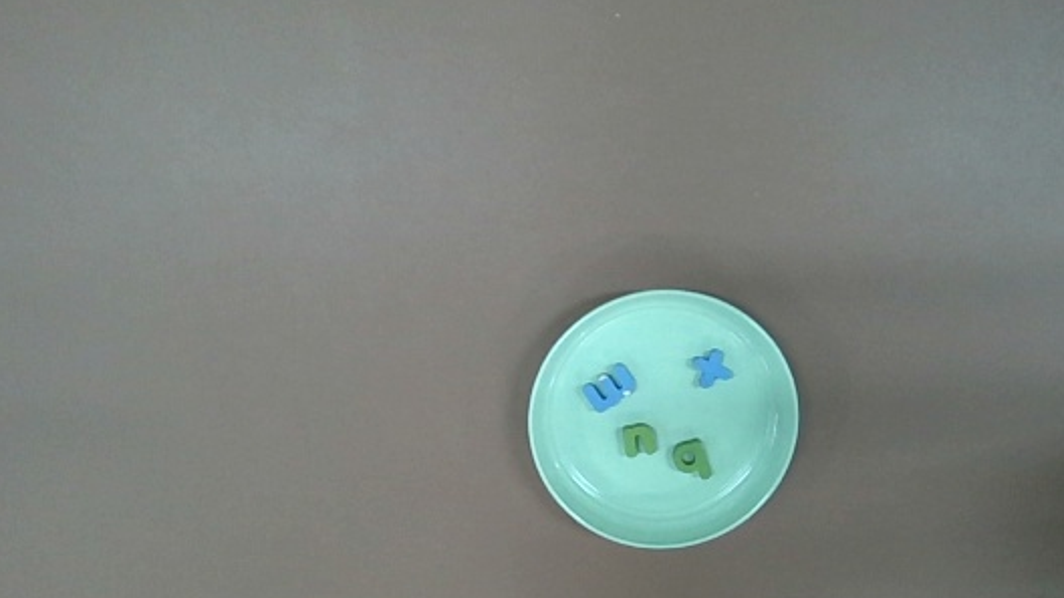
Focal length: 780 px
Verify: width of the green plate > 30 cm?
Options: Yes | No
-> No
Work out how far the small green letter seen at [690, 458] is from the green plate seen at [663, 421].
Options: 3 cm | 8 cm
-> 3 cm
